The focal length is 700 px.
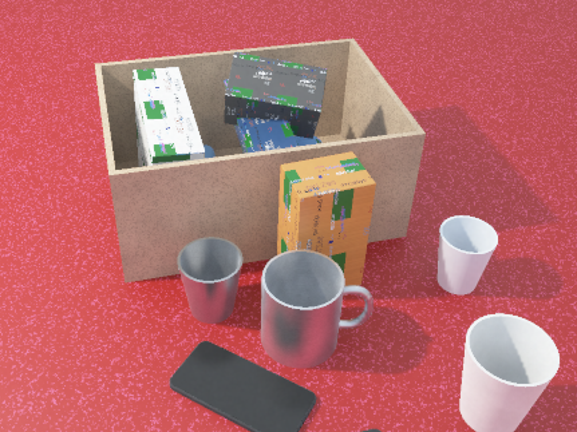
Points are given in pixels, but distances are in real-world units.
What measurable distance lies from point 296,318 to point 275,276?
7.7 cm

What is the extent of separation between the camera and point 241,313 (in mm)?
853

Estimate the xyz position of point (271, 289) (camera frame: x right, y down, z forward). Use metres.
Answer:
(-0.021, 0.084, 0.812)

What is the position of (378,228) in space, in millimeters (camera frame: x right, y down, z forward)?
(119, 16, 944)

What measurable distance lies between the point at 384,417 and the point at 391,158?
307 mm

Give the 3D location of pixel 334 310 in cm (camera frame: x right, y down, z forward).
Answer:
(4.8, 10.1, 75.6)

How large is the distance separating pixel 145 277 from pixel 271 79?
0.971 ft

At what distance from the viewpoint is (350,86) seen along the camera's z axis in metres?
1.070

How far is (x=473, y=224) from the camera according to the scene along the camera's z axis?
2.899 ft

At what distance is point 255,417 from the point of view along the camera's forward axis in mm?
737

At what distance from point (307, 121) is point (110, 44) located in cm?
63.0

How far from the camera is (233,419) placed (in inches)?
28.96

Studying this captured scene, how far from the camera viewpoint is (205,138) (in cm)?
108.1

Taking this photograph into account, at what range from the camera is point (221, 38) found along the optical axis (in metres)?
1.398

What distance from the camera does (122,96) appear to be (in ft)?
3.266

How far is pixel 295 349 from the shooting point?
775 millimetres
